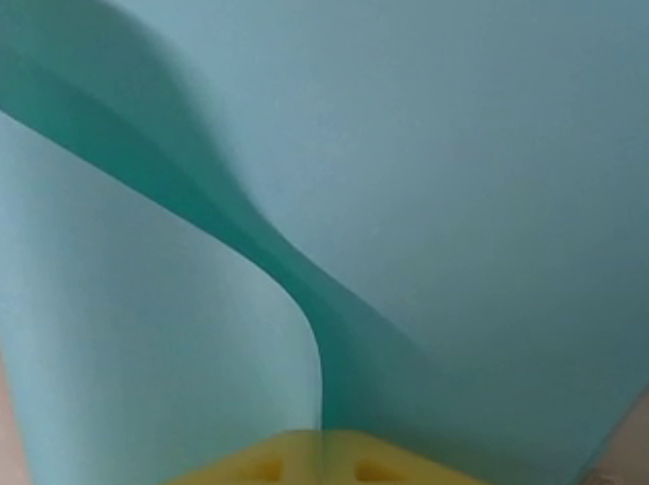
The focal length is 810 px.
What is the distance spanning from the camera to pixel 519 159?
0.086 metres

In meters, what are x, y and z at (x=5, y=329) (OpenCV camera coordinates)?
(-0.044, 0.012, 0.111)

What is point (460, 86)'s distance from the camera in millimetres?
87

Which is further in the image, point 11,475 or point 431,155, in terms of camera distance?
point 11,475

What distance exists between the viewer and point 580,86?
83 mm

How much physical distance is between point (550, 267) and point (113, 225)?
0.054 metres

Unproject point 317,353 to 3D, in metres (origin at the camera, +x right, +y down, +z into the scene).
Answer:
(-0.001, 0.013, 0.098)

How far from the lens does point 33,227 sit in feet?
0.348

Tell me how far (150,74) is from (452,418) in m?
0.056

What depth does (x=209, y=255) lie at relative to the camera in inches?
3.92

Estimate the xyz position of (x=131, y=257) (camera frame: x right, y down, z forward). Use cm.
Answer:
(-2.5, 0.2, 10.3)

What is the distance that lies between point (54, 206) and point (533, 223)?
0.061 meters

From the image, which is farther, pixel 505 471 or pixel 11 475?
pixel 11 475

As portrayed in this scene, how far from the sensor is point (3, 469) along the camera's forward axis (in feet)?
0.391

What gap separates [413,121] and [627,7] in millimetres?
25

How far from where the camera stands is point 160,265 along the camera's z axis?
102mm

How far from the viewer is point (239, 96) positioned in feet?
0.318

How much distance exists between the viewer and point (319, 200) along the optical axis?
0.095 metres

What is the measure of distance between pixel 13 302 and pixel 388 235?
0.053 m

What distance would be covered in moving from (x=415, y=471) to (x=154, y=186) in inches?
1.89

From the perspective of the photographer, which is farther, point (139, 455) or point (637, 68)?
point (139, 455)
